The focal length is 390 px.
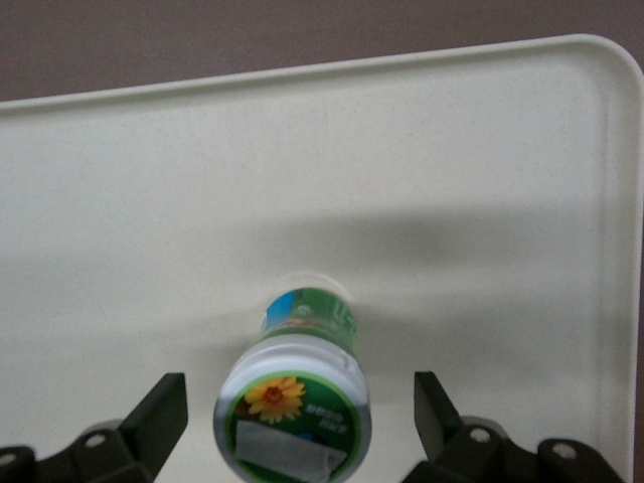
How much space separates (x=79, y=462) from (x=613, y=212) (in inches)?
9.46

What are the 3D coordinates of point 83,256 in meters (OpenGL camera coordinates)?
(-0.132, -0.008, -0.208)

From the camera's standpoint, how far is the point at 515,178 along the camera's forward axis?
0.646ft

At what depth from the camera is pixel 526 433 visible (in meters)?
0.221

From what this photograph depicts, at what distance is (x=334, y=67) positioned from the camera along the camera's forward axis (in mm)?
185

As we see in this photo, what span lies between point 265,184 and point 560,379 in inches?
7.69

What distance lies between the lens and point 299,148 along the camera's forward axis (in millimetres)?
197

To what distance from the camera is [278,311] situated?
191 mm

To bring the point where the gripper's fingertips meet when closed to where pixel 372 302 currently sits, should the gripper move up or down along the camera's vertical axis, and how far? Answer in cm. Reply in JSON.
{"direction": "up", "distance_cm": 2.1}

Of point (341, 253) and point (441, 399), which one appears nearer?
point (441, 399)

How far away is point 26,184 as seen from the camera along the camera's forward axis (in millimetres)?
202

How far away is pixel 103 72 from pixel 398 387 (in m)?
0.228

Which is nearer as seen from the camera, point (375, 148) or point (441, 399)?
point (441, 399)

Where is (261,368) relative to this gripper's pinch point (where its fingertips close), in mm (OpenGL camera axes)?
(-12, 12, 28)

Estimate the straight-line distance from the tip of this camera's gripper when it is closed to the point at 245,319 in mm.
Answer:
69

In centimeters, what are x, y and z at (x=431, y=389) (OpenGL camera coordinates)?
(3.3, -4.6, -12.1)

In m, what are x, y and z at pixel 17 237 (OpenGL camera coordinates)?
(-0.167, 0.002, -0.207)

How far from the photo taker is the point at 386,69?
0.616ft

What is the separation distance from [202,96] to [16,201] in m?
0.115

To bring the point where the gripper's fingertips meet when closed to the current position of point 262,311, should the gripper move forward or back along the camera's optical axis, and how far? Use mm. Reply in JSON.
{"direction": "forward", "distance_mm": 57}

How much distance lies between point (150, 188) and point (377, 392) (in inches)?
6.56

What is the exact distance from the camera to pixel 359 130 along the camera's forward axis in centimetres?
19.5

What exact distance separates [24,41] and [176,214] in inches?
4.38

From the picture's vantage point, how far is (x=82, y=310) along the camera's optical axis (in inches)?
8.41
